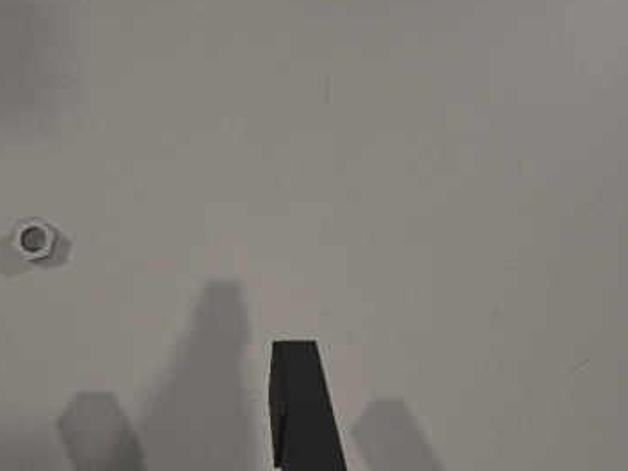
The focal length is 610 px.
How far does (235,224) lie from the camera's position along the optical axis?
0.723 feet

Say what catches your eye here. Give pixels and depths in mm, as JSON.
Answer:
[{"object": "nut", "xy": [25, 231], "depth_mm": 198}]

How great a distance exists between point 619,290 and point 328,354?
0.116 metres

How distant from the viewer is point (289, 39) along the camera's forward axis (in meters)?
0.234

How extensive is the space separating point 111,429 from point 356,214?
0.384ft

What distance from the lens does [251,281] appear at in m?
0.219

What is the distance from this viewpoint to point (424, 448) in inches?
8.98

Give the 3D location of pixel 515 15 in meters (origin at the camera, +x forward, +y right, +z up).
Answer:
(0.258, 0.076, 0.085)

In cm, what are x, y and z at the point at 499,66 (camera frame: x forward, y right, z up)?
(25.3, 6.9, 6.5)

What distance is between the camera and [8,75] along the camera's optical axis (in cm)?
20.6

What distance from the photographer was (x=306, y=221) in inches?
8.94

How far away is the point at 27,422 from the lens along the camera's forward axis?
19.5 centimetres

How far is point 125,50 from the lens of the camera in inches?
8.58
